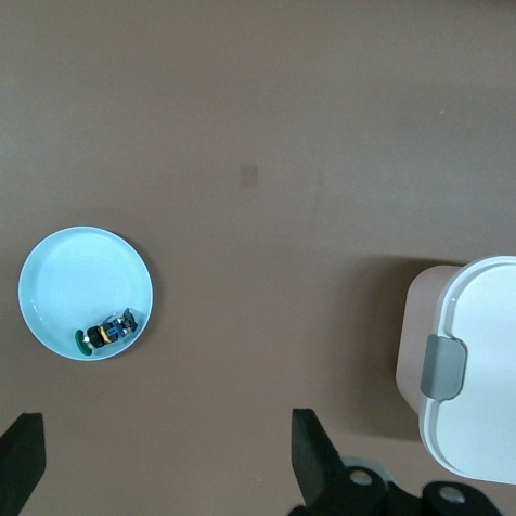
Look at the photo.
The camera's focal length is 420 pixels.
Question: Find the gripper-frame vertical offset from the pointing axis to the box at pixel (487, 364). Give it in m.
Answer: The up/down move of the end effector in its own frame that lines it up with the box at pixel (487, 364) is 0.065 metres down.

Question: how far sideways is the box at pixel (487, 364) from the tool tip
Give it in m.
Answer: 0.302 metres to the right, approximately.

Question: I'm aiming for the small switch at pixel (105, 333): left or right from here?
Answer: Left.

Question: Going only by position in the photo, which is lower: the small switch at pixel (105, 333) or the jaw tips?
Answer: The jaw tips are lower in the photo.

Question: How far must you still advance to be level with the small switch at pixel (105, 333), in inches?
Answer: Around 15.2 inches to go.

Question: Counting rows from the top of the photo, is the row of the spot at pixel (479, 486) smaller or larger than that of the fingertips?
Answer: The row number is larger for the spot at pixel (479, 486).

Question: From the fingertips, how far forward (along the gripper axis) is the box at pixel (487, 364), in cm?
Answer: Approximately 25.1 centimetres.

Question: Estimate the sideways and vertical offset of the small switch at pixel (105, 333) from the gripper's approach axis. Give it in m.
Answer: Move the gripper 0.111 metres to the left and 0.068 metres down.

